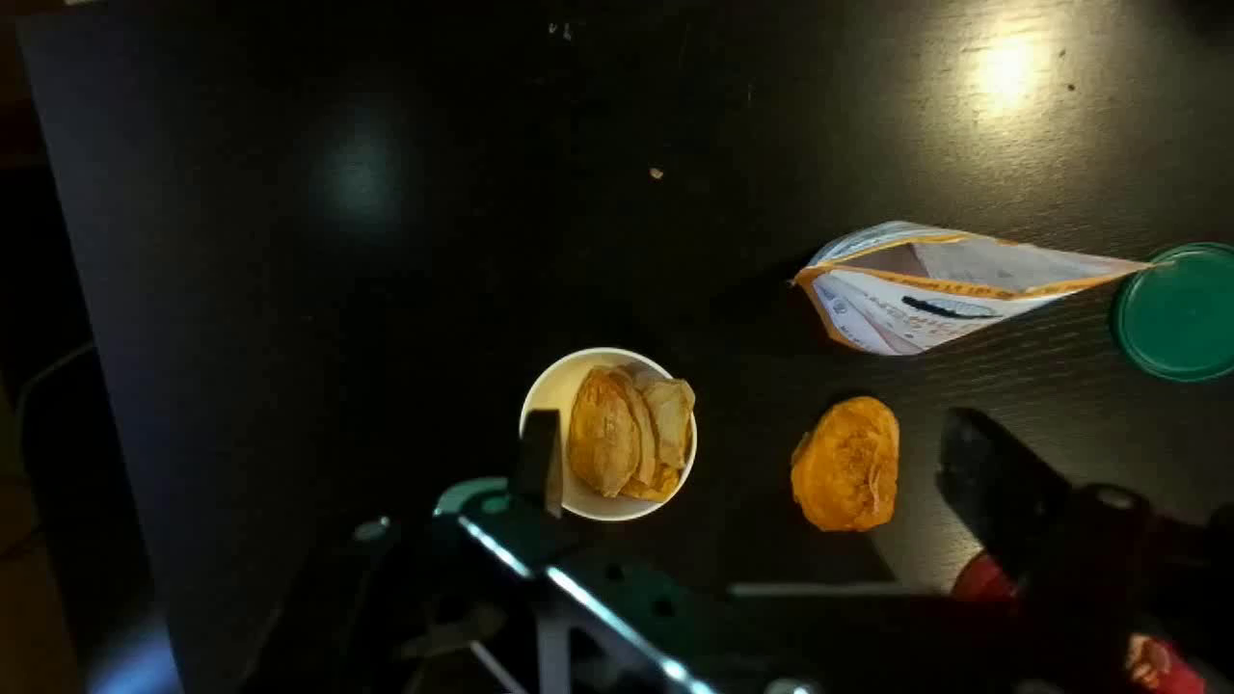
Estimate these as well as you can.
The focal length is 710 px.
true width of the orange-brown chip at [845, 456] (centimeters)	7
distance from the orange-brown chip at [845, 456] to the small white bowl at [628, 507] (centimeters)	16
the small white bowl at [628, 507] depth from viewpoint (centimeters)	47
